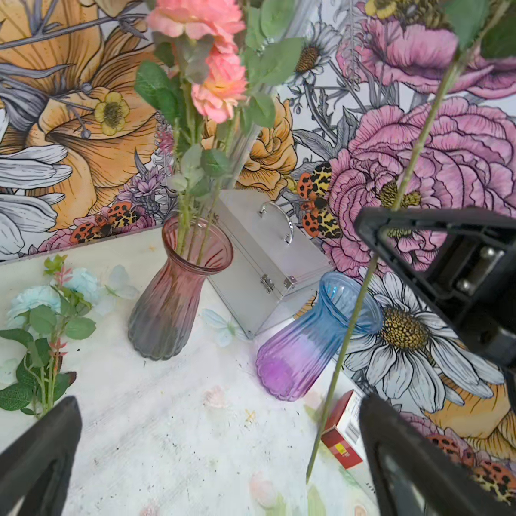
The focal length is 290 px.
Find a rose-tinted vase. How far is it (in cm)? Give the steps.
Position in the image: (162, 317)
Edges: (155, 359), (205, 220)
Size in pixels = √((205 − 155)² + (359 − 220)²) = 148 px
True size ≈ 22.7 cm
Distance = focal length × true size ÷ size in pixels = 290 × 22.7 ÷ 148 = 44.5 cm
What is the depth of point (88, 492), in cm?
33.5
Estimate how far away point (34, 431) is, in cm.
7.6
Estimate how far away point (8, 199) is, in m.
0.441
